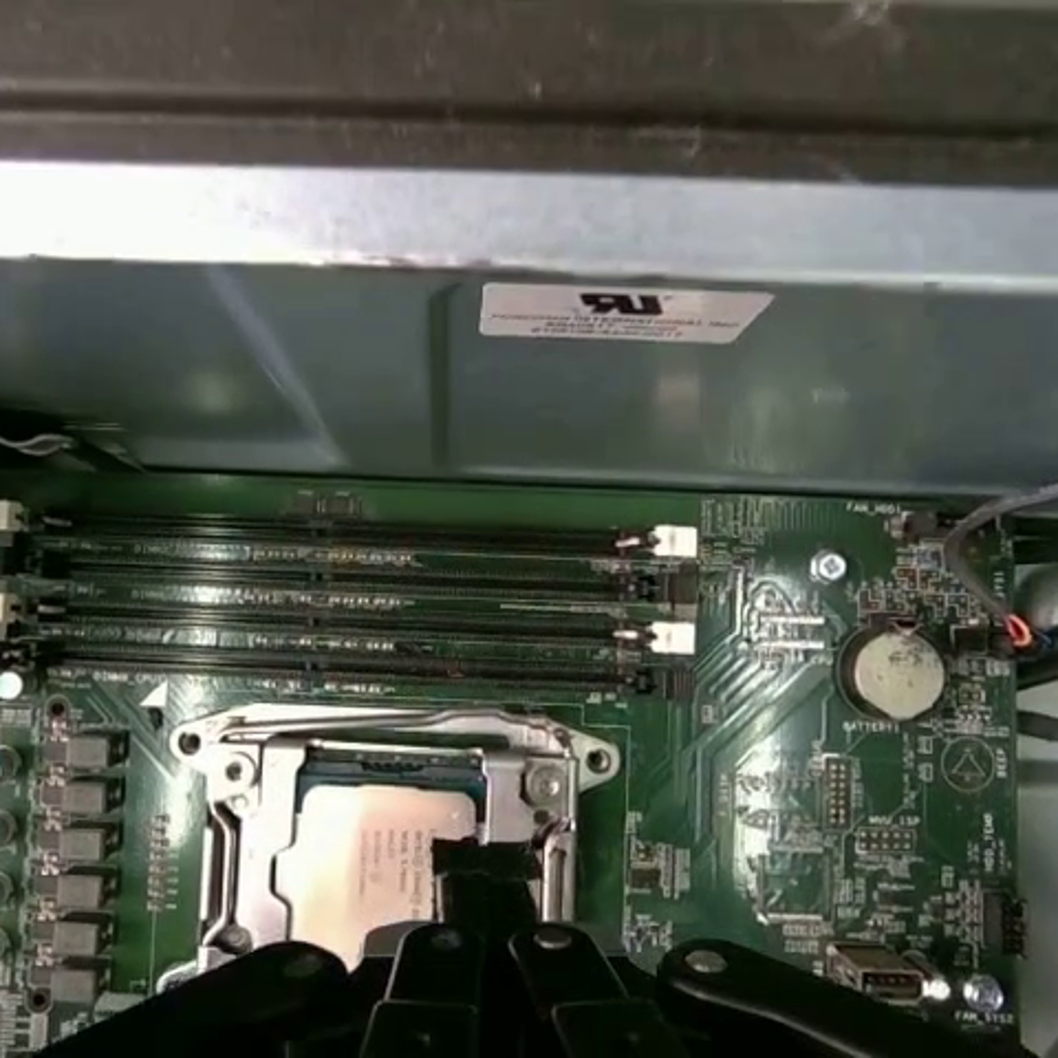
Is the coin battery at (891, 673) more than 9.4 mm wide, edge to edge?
yes

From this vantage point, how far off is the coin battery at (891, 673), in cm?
In camera coordinates, the coin battery at (891, 673) has a depth of 19.4 cm.

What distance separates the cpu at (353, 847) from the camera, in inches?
From the viewpoint of this photo, the cpu at (353, 847) is 7.5 in away.

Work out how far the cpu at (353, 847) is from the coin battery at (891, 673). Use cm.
As the crow flies, the cpu at (353, 847) to the coin battery at (891, 673) is 12.6 cm.

